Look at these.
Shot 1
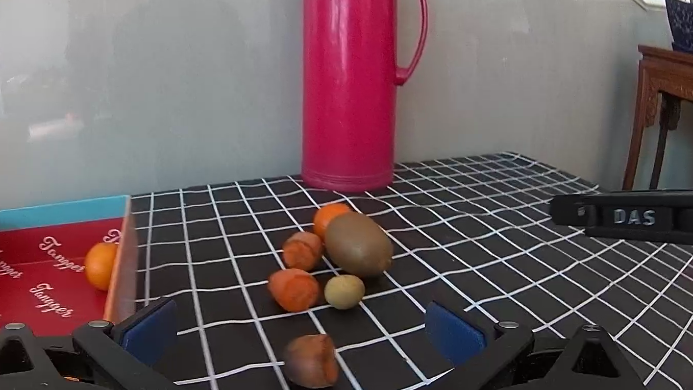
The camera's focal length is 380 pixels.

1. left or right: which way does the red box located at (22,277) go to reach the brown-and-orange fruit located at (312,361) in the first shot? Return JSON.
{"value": "right"}
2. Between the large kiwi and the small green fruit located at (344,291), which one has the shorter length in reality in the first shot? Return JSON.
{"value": "small green fruit"}
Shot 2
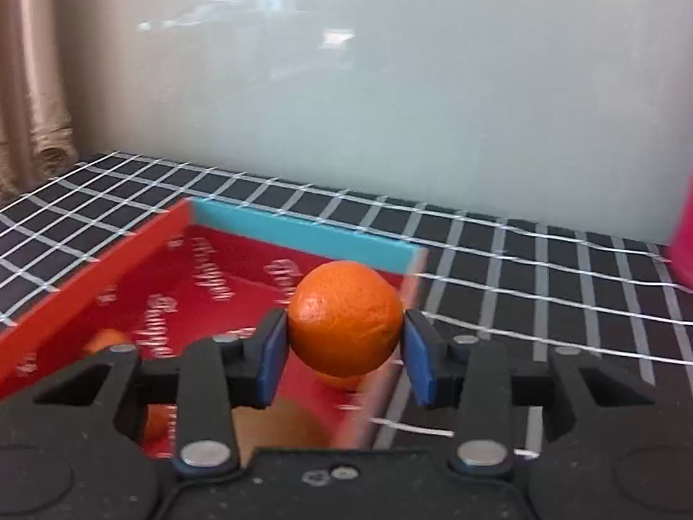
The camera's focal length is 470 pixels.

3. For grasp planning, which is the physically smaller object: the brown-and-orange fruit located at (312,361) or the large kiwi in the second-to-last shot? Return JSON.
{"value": "brown-and-orange fruit"}
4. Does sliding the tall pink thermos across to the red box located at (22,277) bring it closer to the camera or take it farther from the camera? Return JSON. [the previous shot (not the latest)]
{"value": "closer"}
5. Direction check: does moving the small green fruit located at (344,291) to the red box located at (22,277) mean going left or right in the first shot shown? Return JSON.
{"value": "left"}
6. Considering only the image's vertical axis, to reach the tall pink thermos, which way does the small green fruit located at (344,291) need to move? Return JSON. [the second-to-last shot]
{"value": "up"}
